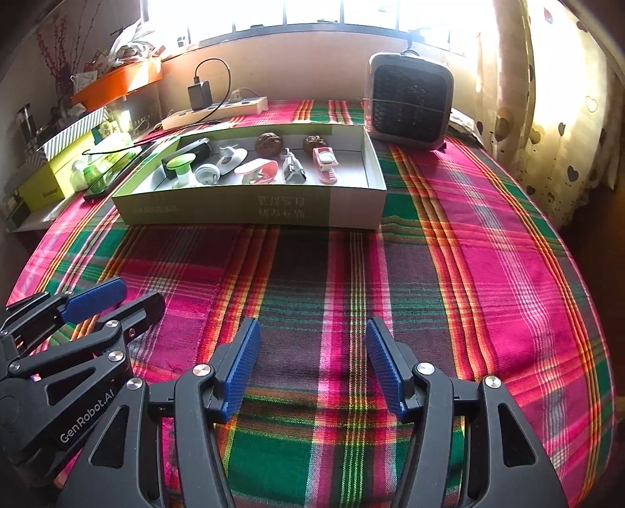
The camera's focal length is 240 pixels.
Question: From the camera's point of view, is the box seen at 234,207 more than 9.7 in away? Write 1 for yes and 0 for no.
Answer: 0

Question: Estimate the distance from the camera to point 285,459. Give it in inches. Reply in plain English.
Answer: Measured from the camera, point 285,459 is 3.2 in away.

Question: How much distance separates the camera from point 351,197, in inches? Reply in plain English.
Answer: By my estimate, point 351,197 is 6.0 in from the camera.

Question: In this photo, does point 334,394 lie less than 6 in from the point the shot was taken from? Write 1 for yes and 0 for no.
Answer: 1

Question: Between point 146,186 and point 173,190, which is further from where the shot was taken? Reply in plain English.
Answer: Comparing point 146,186 and point 173,190, the more distant object is point 146,186.

